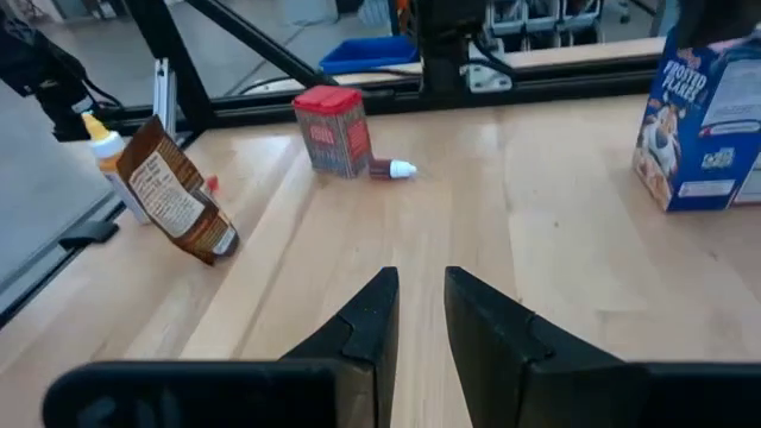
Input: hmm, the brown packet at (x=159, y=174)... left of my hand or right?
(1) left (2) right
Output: 1
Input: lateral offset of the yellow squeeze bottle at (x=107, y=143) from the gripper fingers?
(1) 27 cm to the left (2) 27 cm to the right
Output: 1
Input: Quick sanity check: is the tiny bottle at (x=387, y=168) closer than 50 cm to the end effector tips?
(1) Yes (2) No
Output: 1
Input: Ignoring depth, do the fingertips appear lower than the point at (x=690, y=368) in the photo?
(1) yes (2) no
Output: 2
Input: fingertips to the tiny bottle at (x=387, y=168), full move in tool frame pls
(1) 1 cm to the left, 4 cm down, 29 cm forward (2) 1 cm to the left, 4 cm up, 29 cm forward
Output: 1
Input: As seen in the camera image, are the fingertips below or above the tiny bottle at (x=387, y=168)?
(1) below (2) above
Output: 1
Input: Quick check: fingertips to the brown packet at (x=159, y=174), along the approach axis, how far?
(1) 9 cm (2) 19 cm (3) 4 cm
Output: 2
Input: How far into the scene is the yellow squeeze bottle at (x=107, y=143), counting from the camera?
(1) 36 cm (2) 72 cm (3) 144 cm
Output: 1
